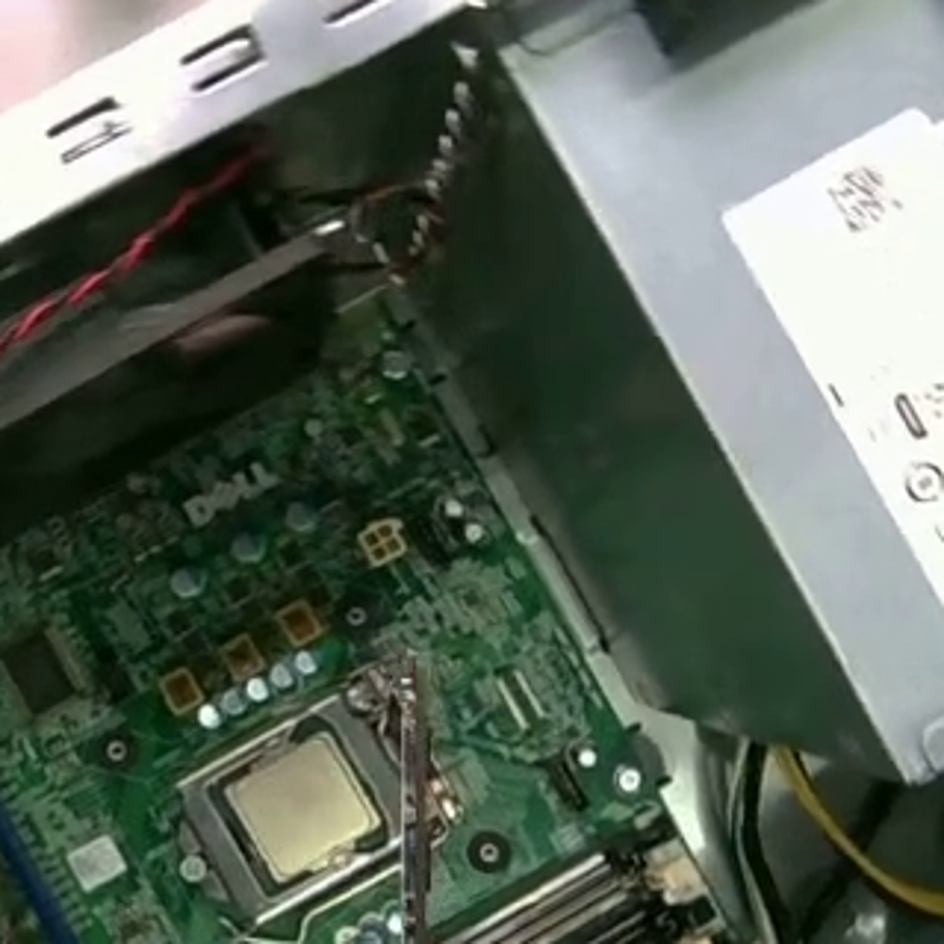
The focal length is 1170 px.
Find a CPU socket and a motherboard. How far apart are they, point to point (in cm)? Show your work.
CPU socket: pixel (296, 809), depth ≈ 31.6 cm
Motherboard: pixel (39, 809), depth ≈ 31.9 cm
Offset in the image plane ≈ 7.0 cm
Depth offset = 31.9 − 31.6 = 0.3 cm
Total distance = √(offset in the image plane² + depth offset²) = √(7.0² + 0.3²) = 7.0 cm
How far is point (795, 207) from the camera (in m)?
0.185
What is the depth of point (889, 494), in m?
0.185
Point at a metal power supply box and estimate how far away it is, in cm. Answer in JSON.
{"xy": [865, 408], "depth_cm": 18.5}
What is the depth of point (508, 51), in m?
0.184
